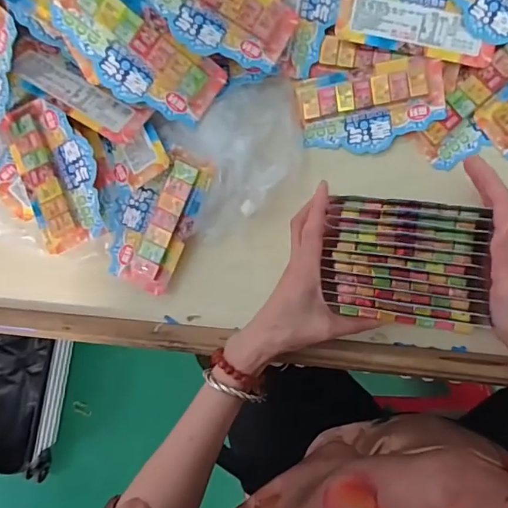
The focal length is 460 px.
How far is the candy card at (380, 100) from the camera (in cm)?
44.6
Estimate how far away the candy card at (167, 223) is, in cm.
46.0
